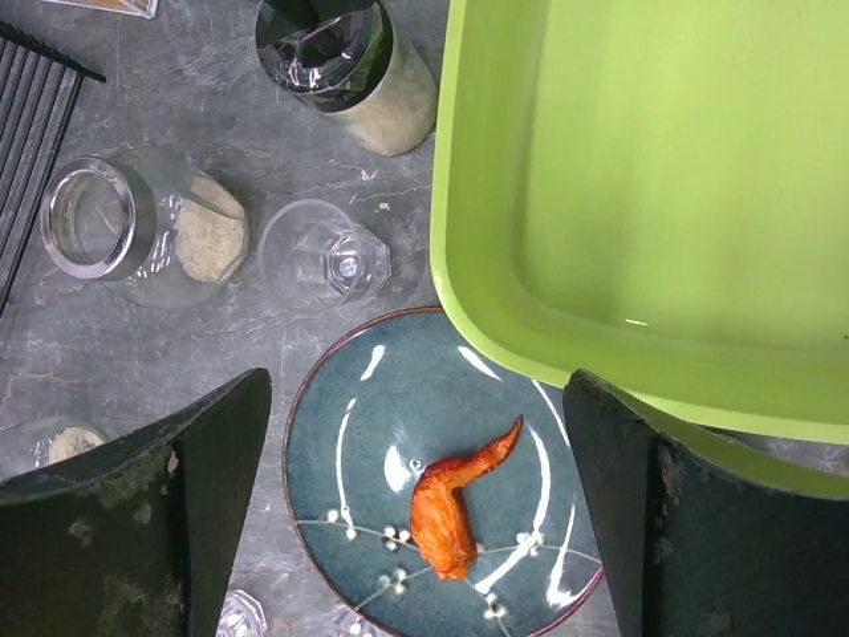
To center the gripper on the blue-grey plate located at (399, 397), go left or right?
Left
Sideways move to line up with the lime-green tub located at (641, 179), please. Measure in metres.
Right by 0.131 metres
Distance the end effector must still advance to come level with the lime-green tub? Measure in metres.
0.169 metres
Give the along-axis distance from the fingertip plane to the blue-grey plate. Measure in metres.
0.095 metres
